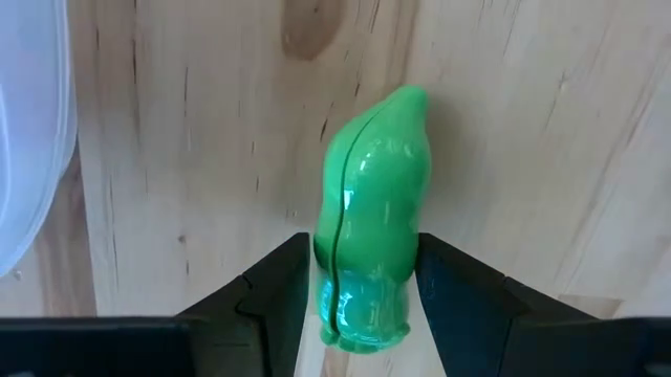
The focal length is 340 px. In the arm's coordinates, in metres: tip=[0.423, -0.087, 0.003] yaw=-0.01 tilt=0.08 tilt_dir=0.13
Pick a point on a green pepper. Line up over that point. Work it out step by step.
Green pepper: at (369, 214)
Spot straight below the gripper: (369, 251)
Gap right in the image ≈ -0.003 m
Gap up in the image ≈ 0.021 m
Image right, in the arm's axes = (cos(yaw), sin(yaw)) = (cos(-0.01), sin(-0.01)) = (1.000, -0.010)
Image up, in the arm's axes = (-sin(yaw), cos(yaw)) = (0.010, 1.000)
Move = gap right × image right + gap up × image up = -0.003 × (1.000, -0.010) + 0.021 × (0.010, 1.000) = (-0.003, 0.021) m
Target = tip + move = (0.423, -0.087) + (-0.003, 0.021) = (0.420, -0.066) m
Length of the move = √((-0.003)² + 0.021²) = 0.021 m
Already lined up (within 0.02 m)? 0.021 ≥ 0.02, so no
